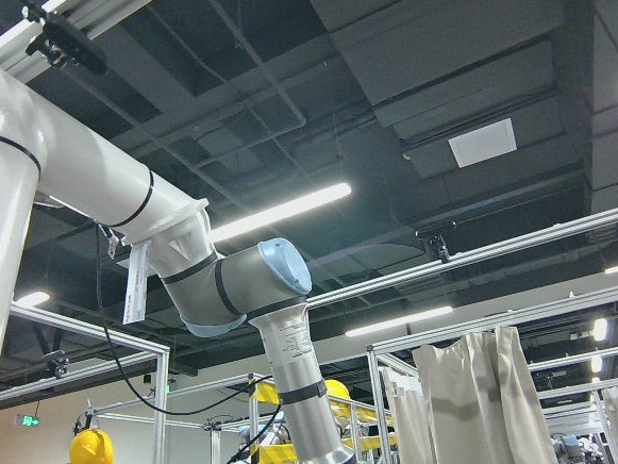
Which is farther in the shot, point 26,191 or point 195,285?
point 195,285

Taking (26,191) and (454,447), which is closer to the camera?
(26,191)

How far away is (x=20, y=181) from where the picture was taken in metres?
0.615

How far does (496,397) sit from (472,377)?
0.347ft

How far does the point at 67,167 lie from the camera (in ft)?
2.304

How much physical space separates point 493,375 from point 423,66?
6.891ft

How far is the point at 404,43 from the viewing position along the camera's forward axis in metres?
2.999

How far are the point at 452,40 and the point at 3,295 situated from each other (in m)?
3.036

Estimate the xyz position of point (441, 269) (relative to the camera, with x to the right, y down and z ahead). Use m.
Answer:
(0.411, 0.117, 1.518)

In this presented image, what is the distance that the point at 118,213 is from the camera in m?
0.793

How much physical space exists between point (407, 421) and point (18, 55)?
2093 mm

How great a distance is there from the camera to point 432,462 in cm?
216.2

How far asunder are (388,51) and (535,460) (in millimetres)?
2356

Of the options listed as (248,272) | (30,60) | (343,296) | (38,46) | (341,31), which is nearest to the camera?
(38,46)

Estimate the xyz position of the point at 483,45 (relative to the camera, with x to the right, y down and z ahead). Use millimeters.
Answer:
(1099, -1177, 3100)

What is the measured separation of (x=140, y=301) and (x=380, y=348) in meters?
1.551

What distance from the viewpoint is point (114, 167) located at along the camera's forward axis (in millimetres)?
769

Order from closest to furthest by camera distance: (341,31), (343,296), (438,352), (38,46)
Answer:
(38,46)
(343,296)
(438,352)
(341,31)

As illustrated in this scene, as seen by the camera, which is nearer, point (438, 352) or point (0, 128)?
point (0, 128)

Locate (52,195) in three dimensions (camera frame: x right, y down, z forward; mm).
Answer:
(-378, -54, 727)

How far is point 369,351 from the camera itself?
2.205 metres

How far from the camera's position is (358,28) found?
9.350 feet

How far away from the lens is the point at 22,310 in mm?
1441
